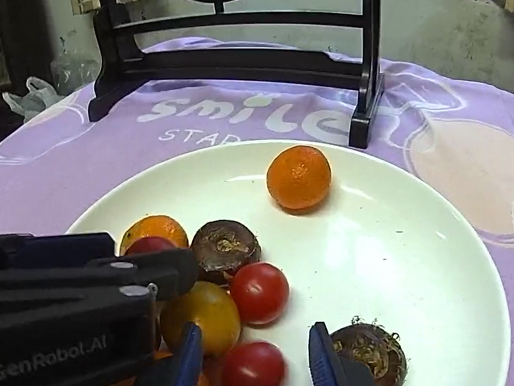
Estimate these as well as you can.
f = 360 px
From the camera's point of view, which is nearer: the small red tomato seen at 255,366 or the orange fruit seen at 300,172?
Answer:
the small red tomato
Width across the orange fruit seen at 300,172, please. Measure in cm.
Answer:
roughly 4.3 cm
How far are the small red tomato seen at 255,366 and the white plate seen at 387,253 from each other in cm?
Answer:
roughly 11.4 cm
